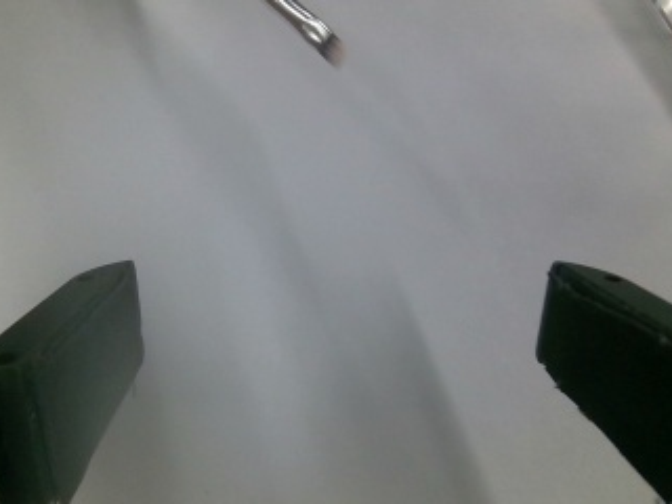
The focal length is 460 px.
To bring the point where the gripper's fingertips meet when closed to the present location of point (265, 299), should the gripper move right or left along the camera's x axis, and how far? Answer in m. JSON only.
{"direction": "left", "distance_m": 0.024}

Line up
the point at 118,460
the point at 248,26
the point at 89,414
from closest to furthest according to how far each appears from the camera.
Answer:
the point at 89,414, the point at 118,460, the point at 248,26

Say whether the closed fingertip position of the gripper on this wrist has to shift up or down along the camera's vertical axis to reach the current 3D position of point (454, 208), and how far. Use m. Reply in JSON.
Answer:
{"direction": "up", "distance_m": 0.022}

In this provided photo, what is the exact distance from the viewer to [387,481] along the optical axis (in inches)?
5.50

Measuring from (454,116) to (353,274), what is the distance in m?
0.076

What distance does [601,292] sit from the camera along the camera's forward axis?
0.082 m

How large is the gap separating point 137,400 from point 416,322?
0.094 m

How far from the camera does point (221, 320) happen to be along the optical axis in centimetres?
15.1

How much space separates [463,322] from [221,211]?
0.303 ft

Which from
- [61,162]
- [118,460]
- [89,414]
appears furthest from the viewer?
[61,162]

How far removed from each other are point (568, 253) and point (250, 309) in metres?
0.113

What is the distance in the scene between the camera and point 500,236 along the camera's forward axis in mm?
167

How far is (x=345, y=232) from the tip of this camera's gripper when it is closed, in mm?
53

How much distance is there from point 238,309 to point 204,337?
0.014m

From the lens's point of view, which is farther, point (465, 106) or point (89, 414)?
point (465, 106)

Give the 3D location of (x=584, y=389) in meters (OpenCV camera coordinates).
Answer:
(0.045, 0.025, 0.086)

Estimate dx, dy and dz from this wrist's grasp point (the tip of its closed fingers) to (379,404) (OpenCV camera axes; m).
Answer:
(0.014, 0.042, 0.034)

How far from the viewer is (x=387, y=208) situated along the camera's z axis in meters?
0.168

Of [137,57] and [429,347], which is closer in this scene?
[429,347]

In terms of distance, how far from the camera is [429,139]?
178mm

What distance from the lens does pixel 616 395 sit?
79 mm

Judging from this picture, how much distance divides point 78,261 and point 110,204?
0.023 meters

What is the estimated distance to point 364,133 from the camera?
0.579 feet

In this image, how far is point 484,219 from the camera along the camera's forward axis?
169mm

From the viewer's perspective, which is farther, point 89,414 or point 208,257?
point 208,257

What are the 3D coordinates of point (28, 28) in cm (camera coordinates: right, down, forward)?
(-13.0, -9.5, 18.1)

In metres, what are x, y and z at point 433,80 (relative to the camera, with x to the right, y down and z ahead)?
(0.039, -0.069, 0.186)
